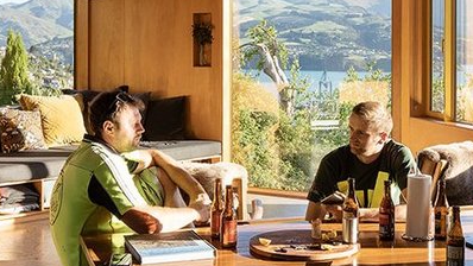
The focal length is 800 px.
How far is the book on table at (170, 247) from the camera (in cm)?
275.4
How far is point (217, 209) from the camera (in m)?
2.961
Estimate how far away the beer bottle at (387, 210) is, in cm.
302.0
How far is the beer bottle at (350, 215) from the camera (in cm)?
286.1
